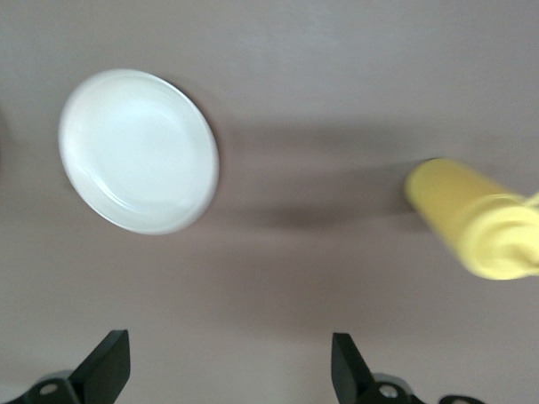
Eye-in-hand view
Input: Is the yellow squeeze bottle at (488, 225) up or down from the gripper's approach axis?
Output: up
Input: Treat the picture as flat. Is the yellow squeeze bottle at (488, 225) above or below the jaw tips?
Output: above
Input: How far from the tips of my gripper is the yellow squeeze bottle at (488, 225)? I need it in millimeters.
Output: 205
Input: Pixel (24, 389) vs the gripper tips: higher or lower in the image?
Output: lower
